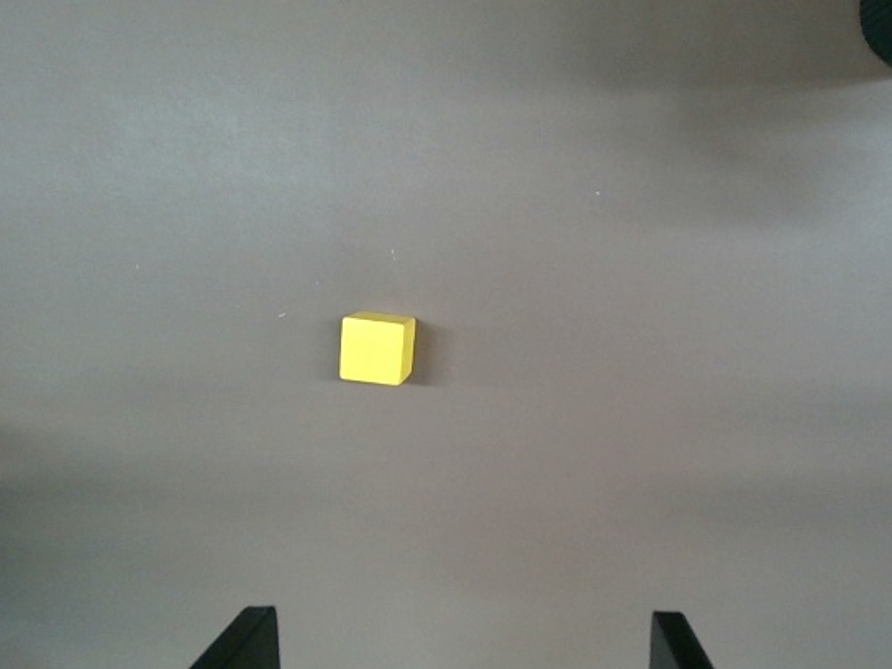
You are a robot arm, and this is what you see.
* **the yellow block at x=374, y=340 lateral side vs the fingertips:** left
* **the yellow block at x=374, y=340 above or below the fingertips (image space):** above
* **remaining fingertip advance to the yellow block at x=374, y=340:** 340 mm
